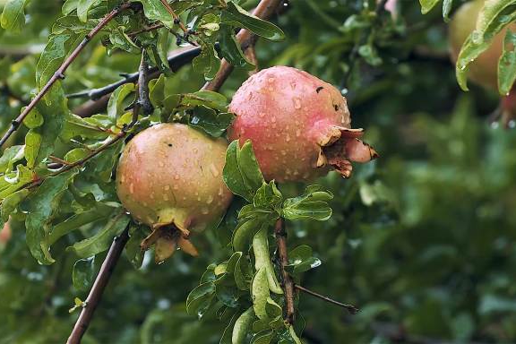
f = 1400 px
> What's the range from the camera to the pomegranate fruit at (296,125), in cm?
91.2 cm from the camera.
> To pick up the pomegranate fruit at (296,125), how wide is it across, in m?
Looks like 0.073 m.
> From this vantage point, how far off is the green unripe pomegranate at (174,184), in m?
About 0.906 m from the camera.
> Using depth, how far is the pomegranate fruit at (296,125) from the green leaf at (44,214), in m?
Somewhere around 0.178 m.
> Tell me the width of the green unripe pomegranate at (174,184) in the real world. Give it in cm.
7.0 cm wide.
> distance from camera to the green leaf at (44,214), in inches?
36.6 in.
